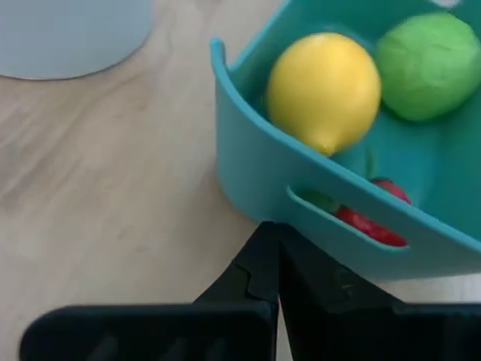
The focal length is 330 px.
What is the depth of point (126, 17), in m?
0.161
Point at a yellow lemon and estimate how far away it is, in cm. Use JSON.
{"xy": [324, 90], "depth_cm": 10.9}
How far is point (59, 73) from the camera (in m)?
0.134
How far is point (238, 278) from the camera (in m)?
0.068
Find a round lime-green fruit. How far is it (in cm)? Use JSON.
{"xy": [430, 65], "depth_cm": 14.3}
